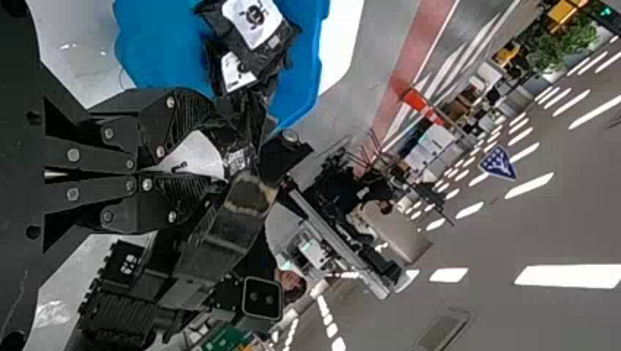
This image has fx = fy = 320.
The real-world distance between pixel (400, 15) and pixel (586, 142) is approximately 4.18 m.
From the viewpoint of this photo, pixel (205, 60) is 0.41 m away.
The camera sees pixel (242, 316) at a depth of 0.32 m.
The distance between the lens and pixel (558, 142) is 5.62 m.
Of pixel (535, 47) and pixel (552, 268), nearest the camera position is pixel (552, 268).
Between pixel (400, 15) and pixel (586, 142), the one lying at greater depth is pixel (586, 142).
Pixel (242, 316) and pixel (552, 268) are 3.86 m apart.
